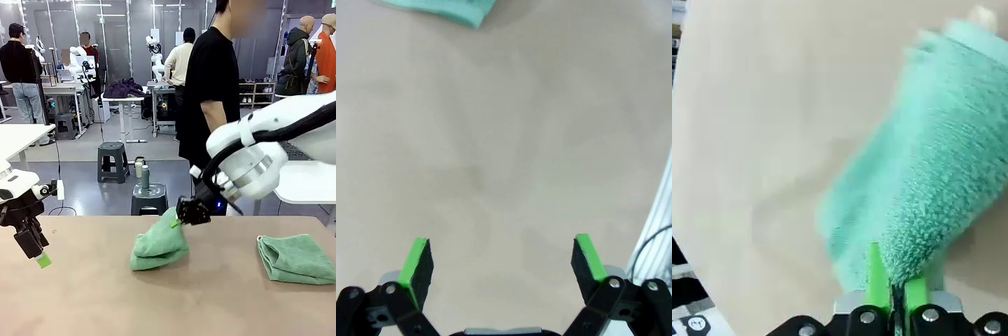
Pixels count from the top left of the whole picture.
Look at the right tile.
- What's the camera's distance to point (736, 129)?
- 50.0 centimetres
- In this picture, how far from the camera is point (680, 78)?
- 68.1 centimetres
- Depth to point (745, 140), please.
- 48.3 centimetres
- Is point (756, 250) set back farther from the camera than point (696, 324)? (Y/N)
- N
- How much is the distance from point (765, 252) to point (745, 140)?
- 14.0 centimetres
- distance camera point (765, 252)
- 46.3 centimetres
